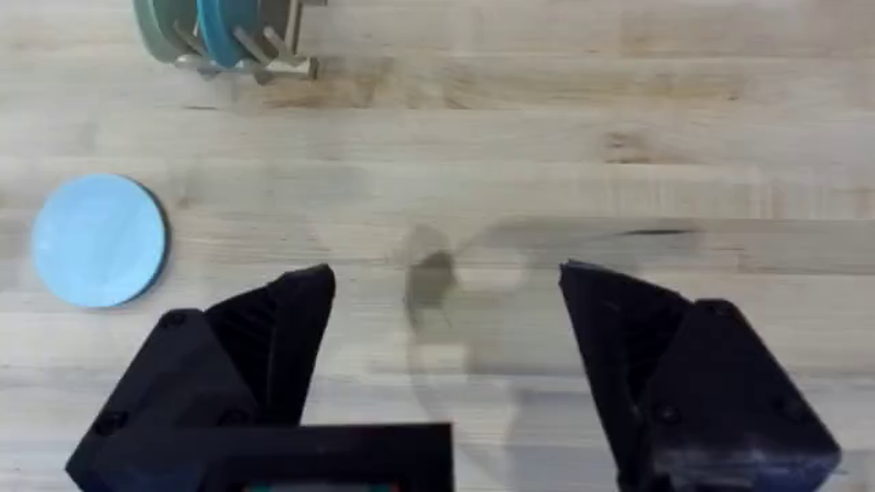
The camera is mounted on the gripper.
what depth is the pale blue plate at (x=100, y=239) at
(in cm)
43.1 cm
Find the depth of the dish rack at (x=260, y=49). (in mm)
400 mm
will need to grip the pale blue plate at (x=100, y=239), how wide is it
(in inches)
4.9 in
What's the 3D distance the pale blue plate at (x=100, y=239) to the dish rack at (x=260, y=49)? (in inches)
8.5 in
